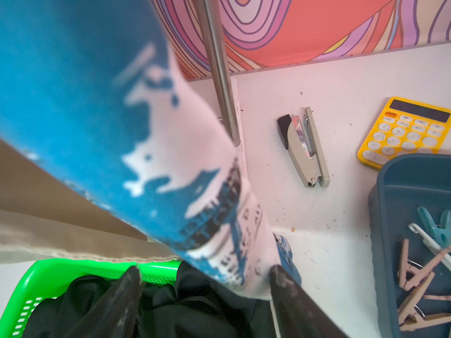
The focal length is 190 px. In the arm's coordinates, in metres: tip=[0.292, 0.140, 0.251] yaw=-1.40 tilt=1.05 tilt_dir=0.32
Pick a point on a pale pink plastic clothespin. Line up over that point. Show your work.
Pale pink plastic clothespin: pixel (420, 273)
Going straight down, the gripper lands at: (244, 291)
Error right in the image ≈ 0.216 m
Error up in the image ≈ 0.018 m
Image right, in the arm's axes = (cos(yaw), sin(yaw)) = (cos(-1.40), sin(-1.40)) = (0.170, -0.985)
Image up, in the arm's axes = (-sin(yaw), cos(yaw)) = (0.985, 0.170)
Move = error right · image right + error up · image up = 0.216 · (0.170, -0.985) + 0.018 · (0.985, 0.170) = (0.054, -0.210) m
Target = tip + move = (0.292, 0.140) + (0.054, -0.210) = (0.346, -0.070) m
Distance to move = √(0.054² + (-0.210)²) = 0.217 m
Lined up before the move (within 0.02 m)? 0.217 ≥ 0.02, so no
